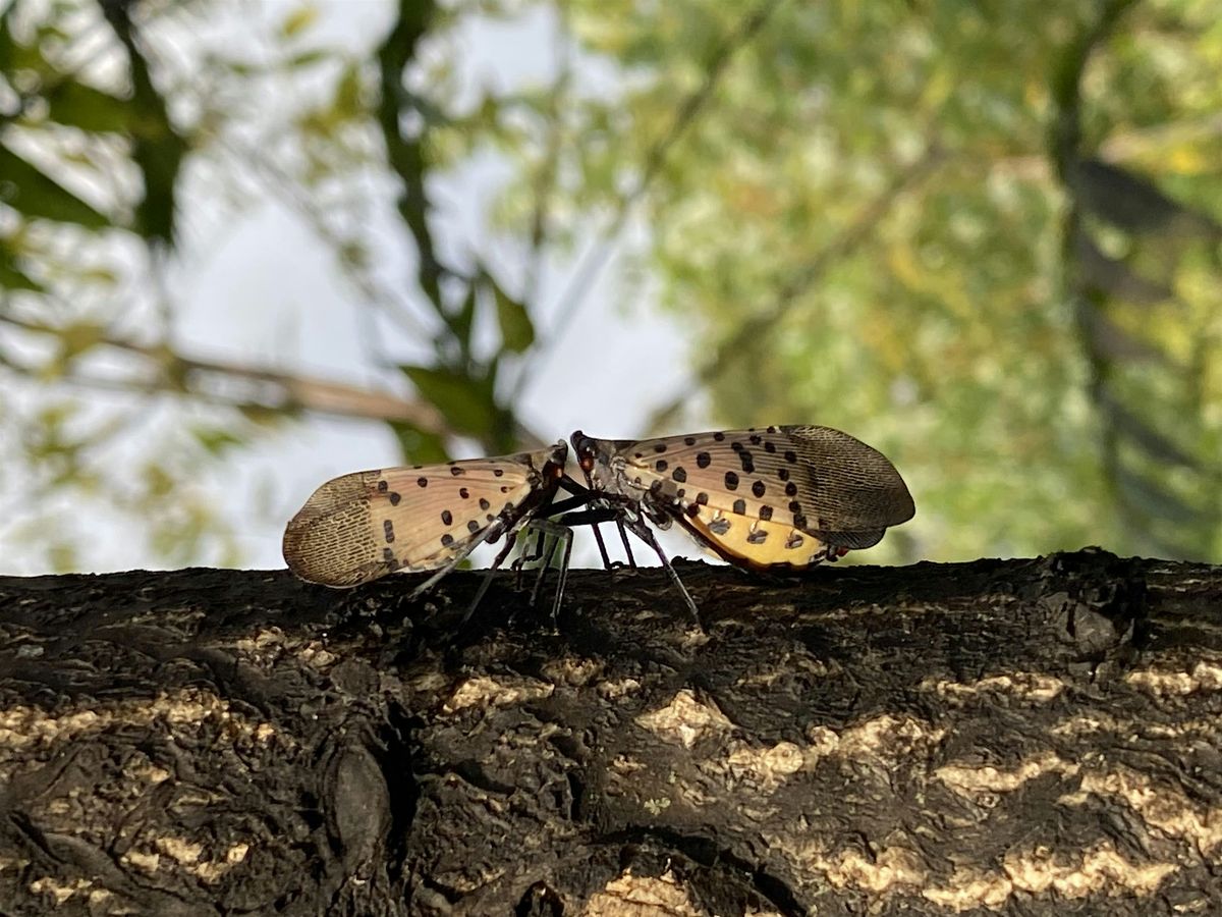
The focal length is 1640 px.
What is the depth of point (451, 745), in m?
0.100
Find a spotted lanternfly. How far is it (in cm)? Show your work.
Location: (753, 491)
Edges: (581, 470), (914, 508)
Size in pixels = sqrt((914 - 581)**2 + (508 - 470)**2) = 335 px
Real size ~ 2.5 cm
Depth = focal length * real size / size in pixels = 1640 * 2.5 / 335 = 12.2 cm
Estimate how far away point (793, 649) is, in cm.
10.3
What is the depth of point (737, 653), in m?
0.103
